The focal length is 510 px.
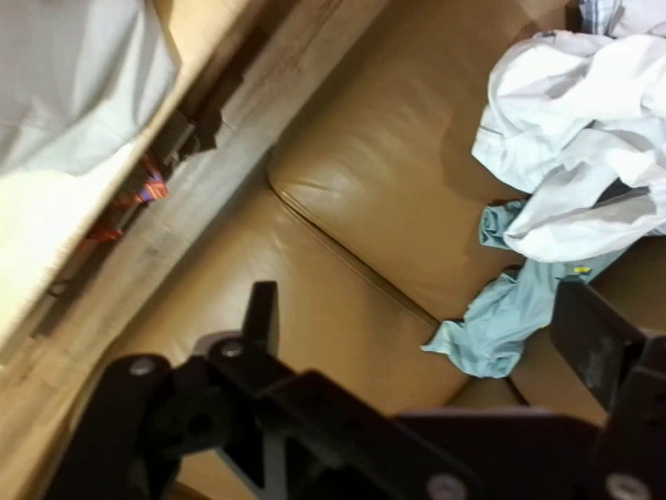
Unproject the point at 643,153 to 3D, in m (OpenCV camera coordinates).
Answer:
(0.315, -0.098, 0.523)

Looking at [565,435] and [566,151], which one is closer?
[565,435]

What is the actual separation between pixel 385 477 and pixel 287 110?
112.6 cm

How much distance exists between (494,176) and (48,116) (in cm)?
55.5

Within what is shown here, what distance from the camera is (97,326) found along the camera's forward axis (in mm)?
1332

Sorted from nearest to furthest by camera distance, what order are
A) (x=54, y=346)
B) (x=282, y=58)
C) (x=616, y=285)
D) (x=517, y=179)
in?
(x=517, y=179) < (x=616, y=285) < (x=282, y=58) < (x=54, y=346)

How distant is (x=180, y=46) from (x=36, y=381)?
1154 millimetres

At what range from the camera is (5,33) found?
0.437 metres

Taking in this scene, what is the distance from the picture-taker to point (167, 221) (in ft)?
4.017

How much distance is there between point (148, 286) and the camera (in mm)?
1287

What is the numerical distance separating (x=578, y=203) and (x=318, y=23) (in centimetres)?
71.0

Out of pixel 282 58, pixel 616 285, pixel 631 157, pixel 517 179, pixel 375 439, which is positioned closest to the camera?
pixel 375 439

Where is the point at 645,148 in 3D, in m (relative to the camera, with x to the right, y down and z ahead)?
(0.319, -0.104, 0.527)

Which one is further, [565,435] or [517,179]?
[517,179]

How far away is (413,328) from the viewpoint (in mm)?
845

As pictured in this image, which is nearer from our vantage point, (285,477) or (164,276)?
(285,477)

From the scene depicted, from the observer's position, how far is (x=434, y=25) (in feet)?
2.171

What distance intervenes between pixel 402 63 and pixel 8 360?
1.305 metres

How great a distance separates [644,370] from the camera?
0.338ft

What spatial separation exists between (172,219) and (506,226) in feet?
2.657

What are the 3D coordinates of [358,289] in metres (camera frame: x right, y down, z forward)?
(0.040, 0.063, 0.815)

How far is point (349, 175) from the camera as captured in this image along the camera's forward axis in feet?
2.408

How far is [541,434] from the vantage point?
0.092 metres
